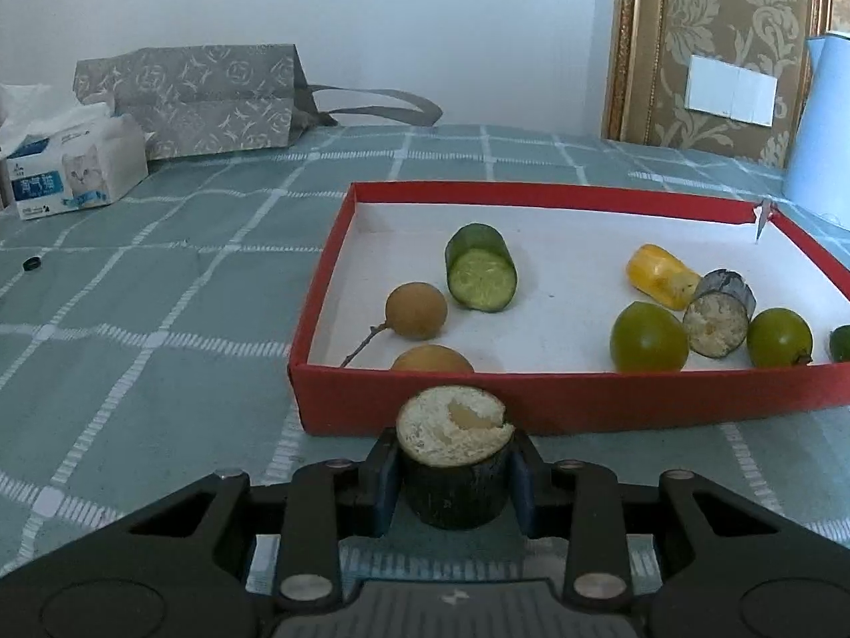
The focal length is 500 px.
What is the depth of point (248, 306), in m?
0.248
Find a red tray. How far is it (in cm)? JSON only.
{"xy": [349, 401], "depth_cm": 16.5}
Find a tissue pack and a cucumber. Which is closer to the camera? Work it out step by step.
Tissue pack: at (82, 166), depth ≈ 34.8 cm
Cucumber: at (483, 278), depth ≈ 23.4 cm
Comparison: 23.4 < 34.8
Answer: cucumber
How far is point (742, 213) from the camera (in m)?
0.333
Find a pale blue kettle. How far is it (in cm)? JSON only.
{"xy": [846, 160], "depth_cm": 41.9}
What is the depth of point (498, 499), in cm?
13.9
